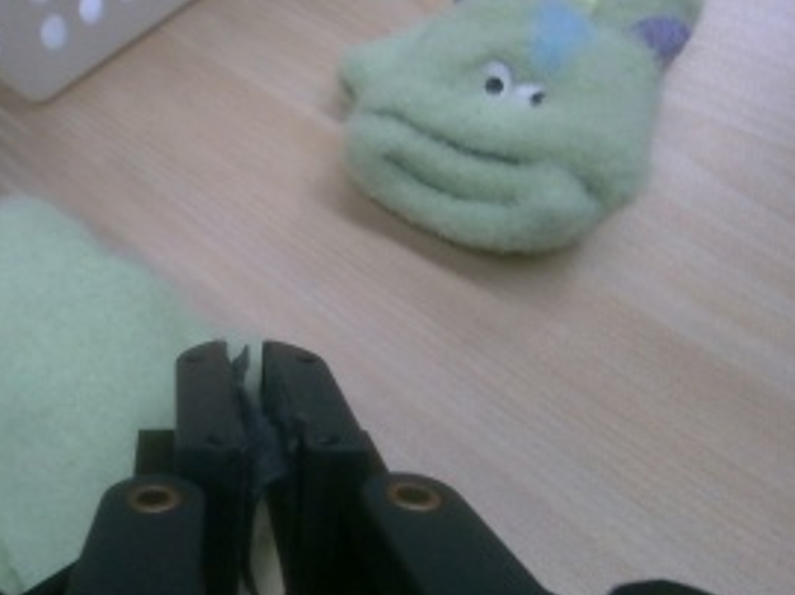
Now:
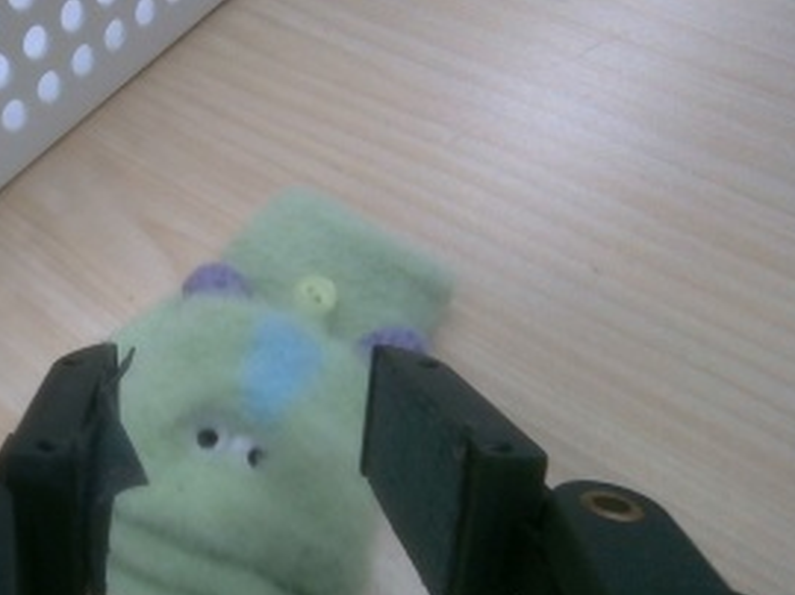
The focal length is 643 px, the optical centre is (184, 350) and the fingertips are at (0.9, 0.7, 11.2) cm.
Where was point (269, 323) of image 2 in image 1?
[549, 1]
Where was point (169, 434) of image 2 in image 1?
[467, 71]
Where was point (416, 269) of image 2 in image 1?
out of view
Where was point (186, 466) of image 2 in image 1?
[480, 100]
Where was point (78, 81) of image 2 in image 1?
out of view
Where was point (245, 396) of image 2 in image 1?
[534, 46]
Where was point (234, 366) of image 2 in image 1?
[523, 25]
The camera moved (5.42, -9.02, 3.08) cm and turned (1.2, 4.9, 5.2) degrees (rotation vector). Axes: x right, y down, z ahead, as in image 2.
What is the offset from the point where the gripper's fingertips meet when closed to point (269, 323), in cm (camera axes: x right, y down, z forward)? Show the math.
Match in image 1: (549, 1)
Lens distortion: small
Corrected for the turn = (549, 1) rotated by (-1.2, -4.9, -5.2) degrees = (446, 4)
Disparity in y = 4 − 323 = -319 px
Pixels from centre = 4 − 350 = -346 px
Depth = (focal length × move down − pixels from centre × move ahead) / disparity = (643 × (-9.02) − (-346) × 3.08) / (-319) = (-5799.86 − (-1065.68)) / (-319) = -4734.18 / (-319) = 14.8 cm
Right of the camera = (x − centre x) × depth / focal length = (269 − 184) × 14.8 / 643 = 2.0 cm
Down from the camera = (y − centre y) × depth / focal length = (323 − 350) × 14.8 / 643 = -0.6 cm
Offset = (right, down, depth) − fingertips = (2.0, -0.6, 14.8) − (0.9, 0.7, 11.2) = (1.1, -1.3, 3.6) cm
Between the fingers? no
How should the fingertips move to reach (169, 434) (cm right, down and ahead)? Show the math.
Match in image 1: (467, 71)
Lens distortion: small
Corrected for the turn = (467, 71) rotated by (-1.2, -4.9, -5.2) degrees = (377, 74)
Disparity in y = 74 − 434 = -360 px
Pixels from centre = 74 − 350 = -276 px
Depth = (focal length × move down − pixels from centre × move ahead) / disparity = (643 × (-9.02) − (-276) × 3.08) / (-360) = (-5799.86 − (-850.08)) / (-360) = -4949.78 / (-360) = 13.7 cm
Right of the camera = (x − centre x) × depth / focal length = (169 − 184) × 13.7 / 643 = -0.3 cm
Down from the camera = (y − centre y) × depth / focal length = (434 − 350) × 13.7 / 643 = 1.8 cm
Offset = (right, down, depth) − fingertips = (-0.3, 1.8, 13.7) − (0.9, 0.7, 11.2) = (-1.2, 1.1, 2.5) cm
Between the fingers? no
